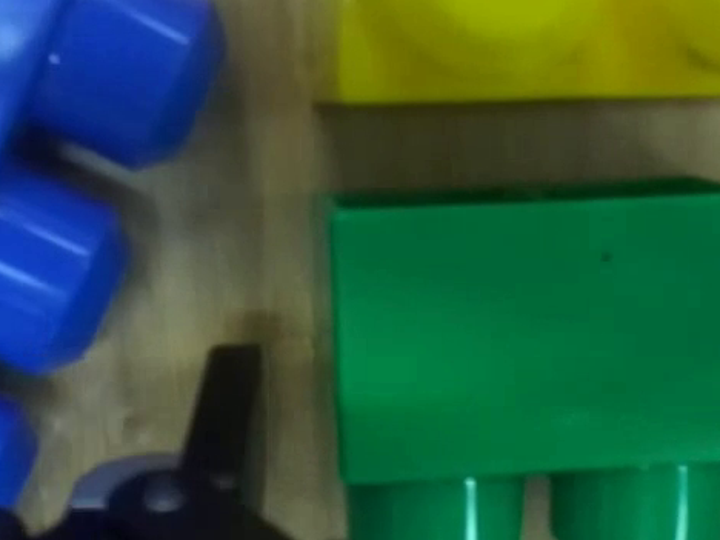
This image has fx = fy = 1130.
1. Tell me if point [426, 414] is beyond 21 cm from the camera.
No.
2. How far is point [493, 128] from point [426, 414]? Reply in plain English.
About 5 cm.
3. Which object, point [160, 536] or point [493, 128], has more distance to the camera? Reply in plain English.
It's point [493, 128].
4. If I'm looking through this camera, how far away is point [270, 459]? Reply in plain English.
Looks like 18 cm.
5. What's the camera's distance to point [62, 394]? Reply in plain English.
Maybe 18 cm.
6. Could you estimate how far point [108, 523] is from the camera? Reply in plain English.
Estimated at 11 cm.
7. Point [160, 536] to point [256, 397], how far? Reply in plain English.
The distance is about 3 cm.
